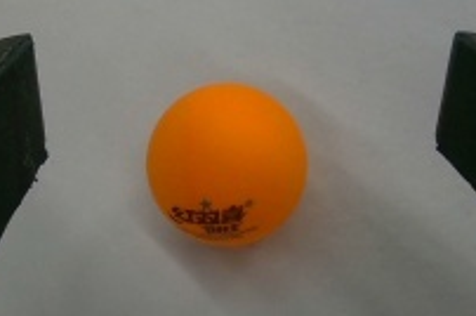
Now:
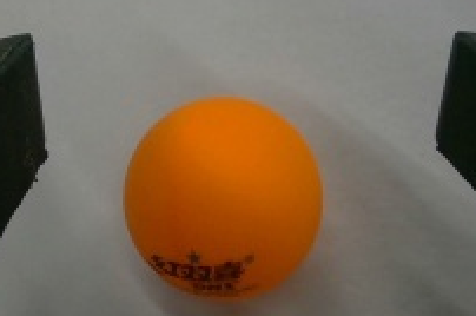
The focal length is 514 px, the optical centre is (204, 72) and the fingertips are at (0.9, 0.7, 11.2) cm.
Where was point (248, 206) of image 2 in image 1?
[248, 163]
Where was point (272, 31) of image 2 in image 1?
[267, 34]
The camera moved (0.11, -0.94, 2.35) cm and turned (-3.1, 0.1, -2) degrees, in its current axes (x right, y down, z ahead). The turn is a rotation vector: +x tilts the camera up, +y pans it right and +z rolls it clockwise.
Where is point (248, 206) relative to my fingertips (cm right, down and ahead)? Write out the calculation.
Same point in image 1: (248, 163)
Lens distortion: small
With the camera's turn undone = (248, 163) rotated by (3.1, -0.1, 2) degrees = (244, 136)
Disparity in y = 136 - 206 = -70 px
Pixels from centre = 136 - 72 = 64 px
Depth = (focal length * move down - pixels from centre * move ahead) / disparity = (514 * (-0.94) - 64 * 2.35) / (-70) = (-483.16 - 150.4) / (-70) = -633.56 / (-70) = 9.1 cm
Right of the camera = (x - centre x) * depth / focal length = (248 - 204) * 9.1 / 514 = 0.8 cm
Down from the camera = (y - centre y) * depth / focal length = (206 - 72) * 9.1 / 514 = 2.4 cm
Offset = (right, down, depth) - fingertips = (0.8, 2.4, 9.1) - (0.9, 0.7, 11.2) = (-0.1, 1.7, -2.1) cm
Would the fingertips close on that exact spot? maybe
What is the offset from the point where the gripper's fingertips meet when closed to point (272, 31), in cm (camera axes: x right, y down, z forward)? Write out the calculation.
Same point in image 1: (267, 34)
Lens distortion: small
With the camera's turn undone = (267, 34) rotated by (3.1, -0.1, 2) degrees = (268, 8)
Disparity in y = 8 - 31 = -23 px
Pixels from centre = 8 - 72 = -64 px
Depth = (focal length * move down - pixels from centre * move ahead) / disparity = (514 * (-0.94) - (-64) * 2.35) / (-23) = (-483.16 - (-150.4)) / (-23) = -332.76 / (-23) = 14.5 cm
Right of the camera = (x - centre x) * depth / focal length = (272 - 204) * 14.5 / 514 = 1.9 cm
Down from the camera = (y - centre y) * depth / focal length = (31 - 72) * 14.5 / 514 = -1.2 cm
Offset = (right, down, depth) - fingertips = (1.9, -1.2, 14.5) - (0.9, 0.7, 11.2) = (1.0, -1.9, 3.3) cm
Would the fingertips close on that exact spot? no
